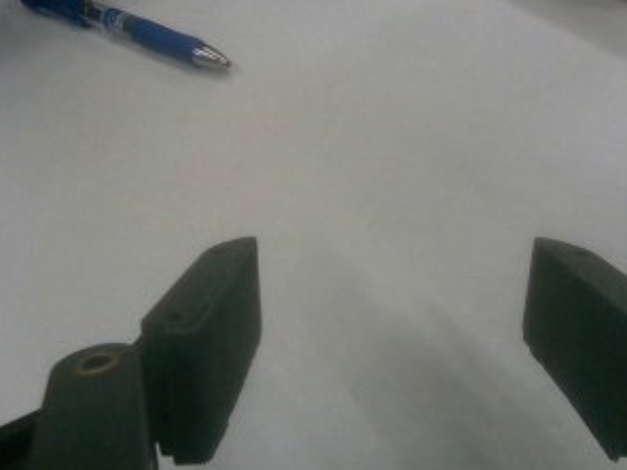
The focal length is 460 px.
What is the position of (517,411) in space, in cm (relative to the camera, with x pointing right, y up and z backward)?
(5.4, -4.7, -11.6)

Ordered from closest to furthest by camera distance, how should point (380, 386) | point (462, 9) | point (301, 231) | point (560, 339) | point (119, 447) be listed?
point (119, 447) → point (560, 339) → point (380, 386) → point (301, 231) → point (462, 9)

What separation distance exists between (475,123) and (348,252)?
0.239 feet

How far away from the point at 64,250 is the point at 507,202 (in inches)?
6.01

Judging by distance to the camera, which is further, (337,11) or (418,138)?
(337,11)

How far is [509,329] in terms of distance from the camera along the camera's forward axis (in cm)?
12.8

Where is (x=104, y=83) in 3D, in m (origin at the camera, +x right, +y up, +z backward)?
(-0.092, 0.067, -0.213)

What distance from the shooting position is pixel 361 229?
0.503 feet

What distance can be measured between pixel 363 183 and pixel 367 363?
6.4 centimetres

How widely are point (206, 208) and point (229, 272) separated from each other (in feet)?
0.289

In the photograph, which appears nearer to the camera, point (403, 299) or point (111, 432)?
point (111, 432)

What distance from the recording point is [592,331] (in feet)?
0.235

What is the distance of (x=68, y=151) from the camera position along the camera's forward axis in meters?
0.193

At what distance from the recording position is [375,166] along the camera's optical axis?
6.55 inches

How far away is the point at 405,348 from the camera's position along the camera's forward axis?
130 millimetres

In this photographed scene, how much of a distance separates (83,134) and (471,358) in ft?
0.568

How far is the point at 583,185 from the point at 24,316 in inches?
7.45

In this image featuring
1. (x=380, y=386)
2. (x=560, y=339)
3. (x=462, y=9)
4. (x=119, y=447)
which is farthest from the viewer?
(x=462, y=9)

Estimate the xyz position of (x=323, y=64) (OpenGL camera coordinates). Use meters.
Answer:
(0.005, 0.074, -0.200)

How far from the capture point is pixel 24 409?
0.138m

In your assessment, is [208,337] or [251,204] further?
[251,204]

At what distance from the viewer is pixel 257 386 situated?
0.131 m

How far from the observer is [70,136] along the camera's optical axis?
0.197 m
